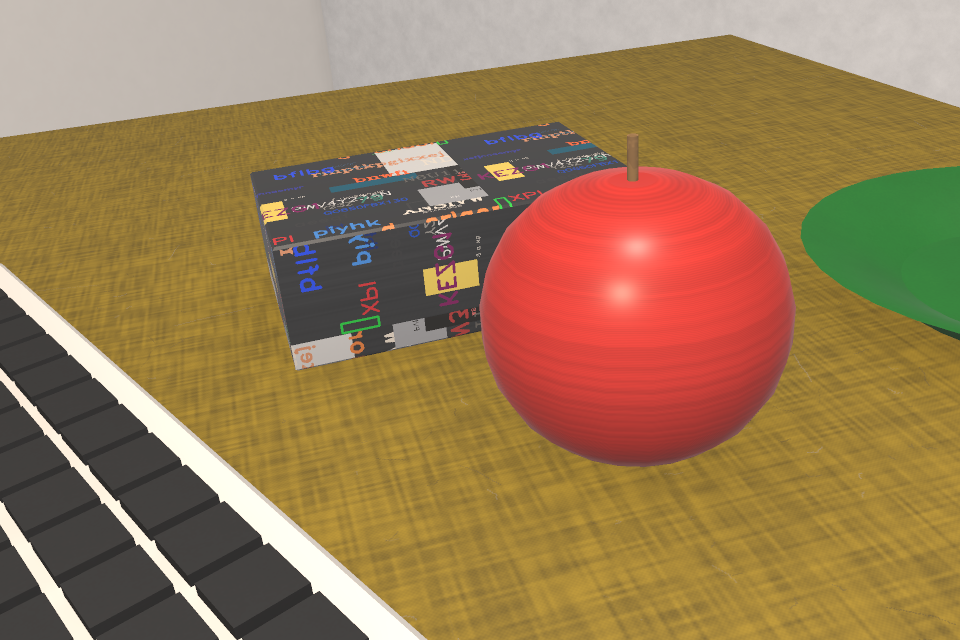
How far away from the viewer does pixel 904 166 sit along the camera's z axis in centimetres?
39.6

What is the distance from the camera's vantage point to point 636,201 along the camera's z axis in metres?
0.199

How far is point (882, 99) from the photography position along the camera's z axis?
48.8 centimetres

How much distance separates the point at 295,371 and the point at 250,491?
78 millimetres

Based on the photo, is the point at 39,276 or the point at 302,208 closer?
the point at 302,208

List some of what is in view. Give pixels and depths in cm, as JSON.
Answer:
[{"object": "box", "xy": [402, 235], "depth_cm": 27.2}]

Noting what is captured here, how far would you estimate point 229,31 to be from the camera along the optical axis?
3457 mm

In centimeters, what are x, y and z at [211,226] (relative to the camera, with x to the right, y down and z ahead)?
(-11.4, -4.0, 39.8)

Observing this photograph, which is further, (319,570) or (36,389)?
(36,389)

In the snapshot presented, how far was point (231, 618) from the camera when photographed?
0.551 ft

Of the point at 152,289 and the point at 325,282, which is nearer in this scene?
the point at 325,282

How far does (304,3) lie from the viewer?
368.6 cm

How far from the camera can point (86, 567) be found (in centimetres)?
18.6

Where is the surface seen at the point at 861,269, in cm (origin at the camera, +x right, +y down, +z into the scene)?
(11.6, -1.5, 28.5)

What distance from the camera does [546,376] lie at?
19.8 cm

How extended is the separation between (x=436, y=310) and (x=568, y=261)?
0.318ft

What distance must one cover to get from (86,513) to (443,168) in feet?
0.536

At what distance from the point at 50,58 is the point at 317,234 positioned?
312.6 centimetres
